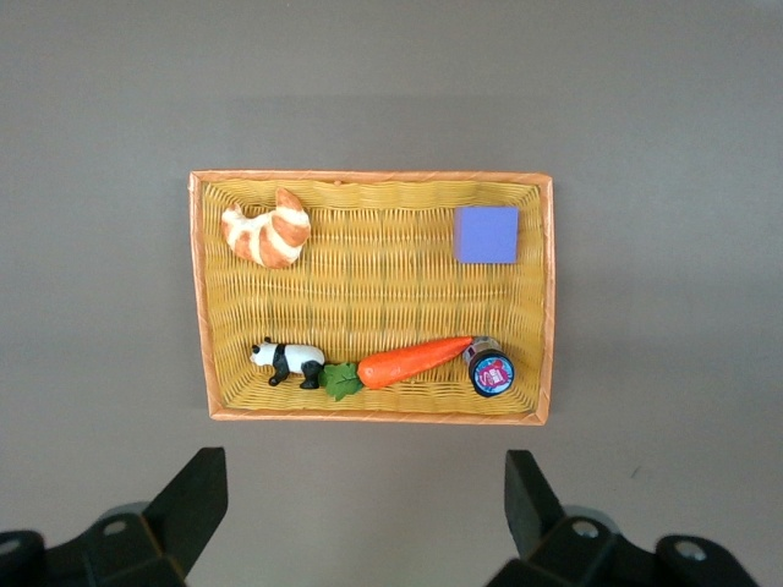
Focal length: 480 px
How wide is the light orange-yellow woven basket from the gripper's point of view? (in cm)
28.0 centimeters wide.
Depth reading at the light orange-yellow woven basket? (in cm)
It's roughly 58.6 centimeters from the lens.
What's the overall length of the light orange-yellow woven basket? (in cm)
around 39.8 centimeters
